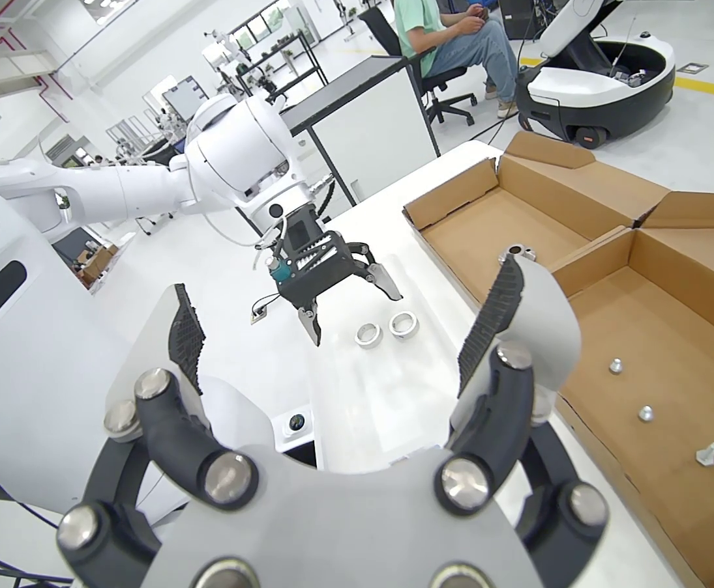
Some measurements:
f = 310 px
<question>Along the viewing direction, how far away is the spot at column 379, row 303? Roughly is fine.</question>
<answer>About 612mm.</answer>
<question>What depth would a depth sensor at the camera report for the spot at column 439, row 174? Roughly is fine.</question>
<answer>About 802mm.</answer>
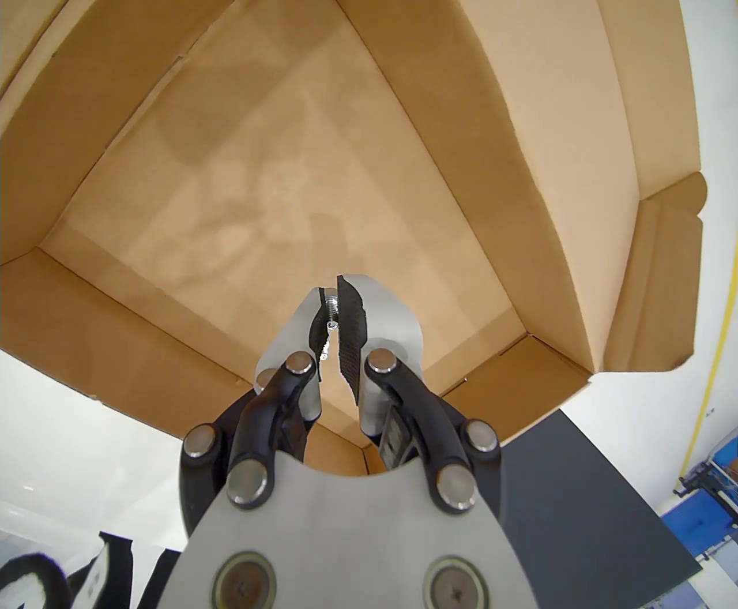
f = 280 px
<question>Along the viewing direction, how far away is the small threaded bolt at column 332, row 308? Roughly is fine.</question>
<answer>About 128mm.</answer>
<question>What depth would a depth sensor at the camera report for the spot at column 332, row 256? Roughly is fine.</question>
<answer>About 185mm.</answer>
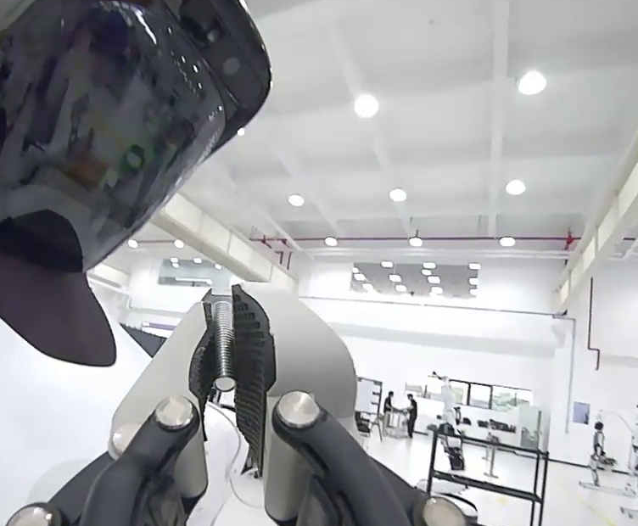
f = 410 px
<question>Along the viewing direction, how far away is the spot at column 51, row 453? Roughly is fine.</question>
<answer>About 167mm.</answer>
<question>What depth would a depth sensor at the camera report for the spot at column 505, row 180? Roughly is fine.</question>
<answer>About 5969mm.</answer>
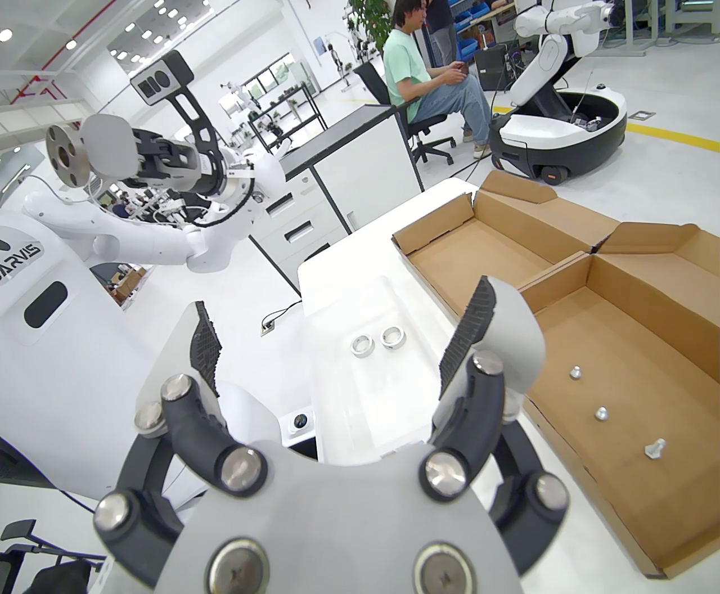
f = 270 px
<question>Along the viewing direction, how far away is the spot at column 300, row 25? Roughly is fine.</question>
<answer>About 4433mm.</answer>
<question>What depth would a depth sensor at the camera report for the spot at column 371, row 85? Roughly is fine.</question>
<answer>About 2168mm.</answer>
